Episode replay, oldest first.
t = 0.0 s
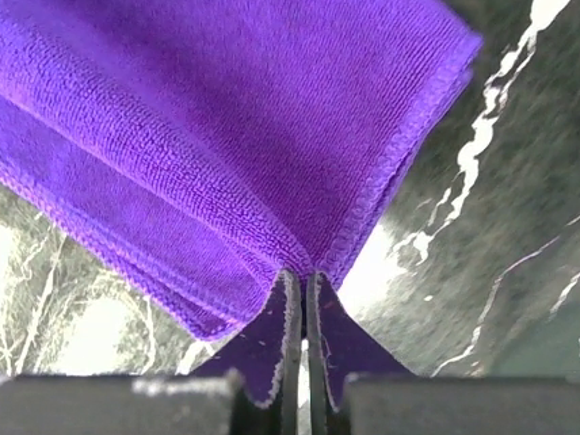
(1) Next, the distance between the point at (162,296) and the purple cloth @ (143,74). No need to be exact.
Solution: around 3 inches
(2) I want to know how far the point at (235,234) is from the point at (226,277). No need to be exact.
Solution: around 2 inches
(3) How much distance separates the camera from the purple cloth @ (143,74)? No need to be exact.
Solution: around 8 inches
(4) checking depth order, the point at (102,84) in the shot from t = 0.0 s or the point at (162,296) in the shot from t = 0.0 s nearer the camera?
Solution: the point at (102,84) in the shot from t = 0.0 s
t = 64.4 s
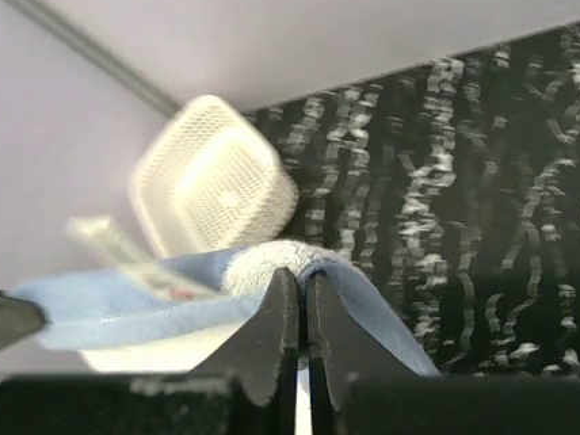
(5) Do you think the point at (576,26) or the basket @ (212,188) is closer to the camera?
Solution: the point at (576,26)
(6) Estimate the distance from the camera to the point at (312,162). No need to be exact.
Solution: around 33 inches
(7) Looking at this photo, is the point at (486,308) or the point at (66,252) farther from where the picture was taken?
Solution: the point at (66,252)
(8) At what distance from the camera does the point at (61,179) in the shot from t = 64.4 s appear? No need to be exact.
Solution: around 35 inches
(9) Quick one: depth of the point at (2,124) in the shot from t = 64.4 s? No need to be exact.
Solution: around 33 inches
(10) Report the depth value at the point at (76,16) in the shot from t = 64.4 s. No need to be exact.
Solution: around 34 inches
